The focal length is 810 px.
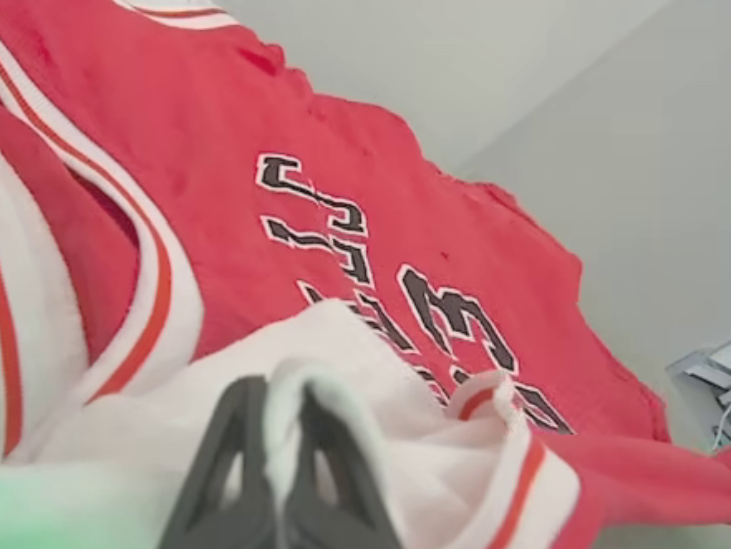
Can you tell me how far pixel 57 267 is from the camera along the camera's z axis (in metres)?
0.193

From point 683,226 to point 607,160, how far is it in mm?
227

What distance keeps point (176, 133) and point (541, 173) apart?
693 mm

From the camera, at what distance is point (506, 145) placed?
0.843 meters

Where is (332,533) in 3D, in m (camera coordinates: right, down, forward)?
(-0.003, 0.025, 0.076)

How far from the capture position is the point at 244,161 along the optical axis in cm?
30.4

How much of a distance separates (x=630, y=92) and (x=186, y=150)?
0.671m

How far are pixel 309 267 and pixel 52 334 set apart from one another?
4.81 inches

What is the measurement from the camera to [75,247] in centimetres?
19.7

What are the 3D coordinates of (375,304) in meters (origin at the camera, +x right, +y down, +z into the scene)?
(0.005, 0.011, 0.310)

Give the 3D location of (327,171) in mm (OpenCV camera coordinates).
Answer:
(-15, -45, 353)

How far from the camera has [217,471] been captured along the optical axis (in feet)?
0.278

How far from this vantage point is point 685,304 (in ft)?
4.118

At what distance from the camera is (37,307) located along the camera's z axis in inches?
7.10

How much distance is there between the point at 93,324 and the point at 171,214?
0.197 feet

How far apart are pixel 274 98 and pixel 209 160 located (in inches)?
3.50

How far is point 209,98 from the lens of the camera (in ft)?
1.019

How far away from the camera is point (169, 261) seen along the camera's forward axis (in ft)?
0.684
